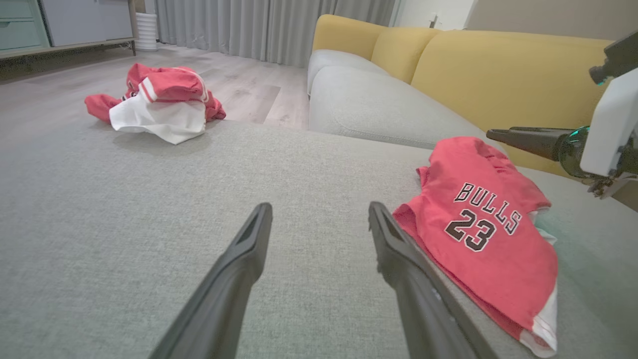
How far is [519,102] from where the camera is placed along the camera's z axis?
73.9 centimetres

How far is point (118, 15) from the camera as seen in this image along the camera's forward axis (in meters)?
1.987

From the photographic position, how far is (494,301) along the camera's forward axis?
0.582 ft

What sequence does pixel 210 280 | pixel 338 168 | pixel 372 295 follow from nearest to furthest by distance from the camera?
pixel 210 280, pixel 372 295, pixel 338 168

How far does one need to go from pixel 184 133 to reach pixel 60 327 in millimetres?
238

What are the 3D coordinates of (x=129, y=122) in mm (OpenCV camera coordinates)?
(-227, -82, 284)

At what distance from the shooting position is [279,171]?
28.4 cm

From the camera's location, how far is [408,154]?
1.331 feet

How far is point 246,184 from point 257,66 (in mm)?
3093

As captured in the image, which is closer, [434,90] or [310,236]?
[310,236]

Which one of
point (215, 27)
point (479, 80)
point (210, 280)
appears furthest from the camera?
point (215, 27)

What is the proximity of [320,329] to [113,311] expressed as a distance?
0.126 meters

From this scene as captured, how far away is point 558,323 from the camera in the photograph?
7.32 inches

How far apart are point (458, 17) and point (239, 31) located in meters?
2.707

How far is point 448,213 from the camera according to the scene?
238 millimetres

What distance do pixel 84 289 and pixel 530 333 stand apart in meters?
0.312

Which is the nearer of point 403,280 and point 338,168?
point 403,280

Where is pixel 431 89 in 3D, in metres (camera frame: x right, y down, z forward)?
(0.598, -0.536, 1.281)

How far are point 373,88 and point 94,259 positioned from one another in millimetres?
978

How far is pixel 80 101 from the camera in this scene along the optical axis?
1.250 meters

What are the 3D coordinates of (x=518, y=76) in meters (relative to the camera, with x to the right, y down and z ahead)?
(0.640, -0.368, 0.754)

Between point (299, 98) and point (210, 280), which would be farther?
point (299, 98)

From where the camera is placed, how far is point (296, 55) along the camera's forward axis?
11.061 feet
